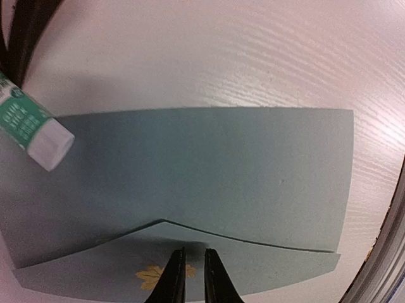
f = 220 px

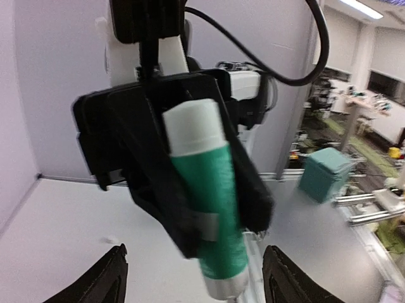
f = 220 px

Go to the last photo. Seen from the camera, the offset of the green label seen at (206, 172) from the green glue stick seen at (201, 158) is 0.2 cm right, 0.4 cm down and 0.1 cm forward.
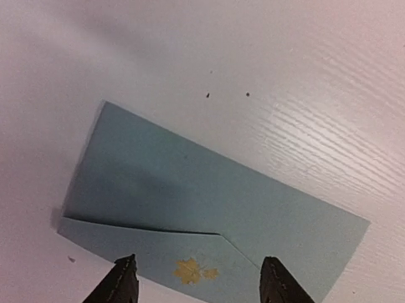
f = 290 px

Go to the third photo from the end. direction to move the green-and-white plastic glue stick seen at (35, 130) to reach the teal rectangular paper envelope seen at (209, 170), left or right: right
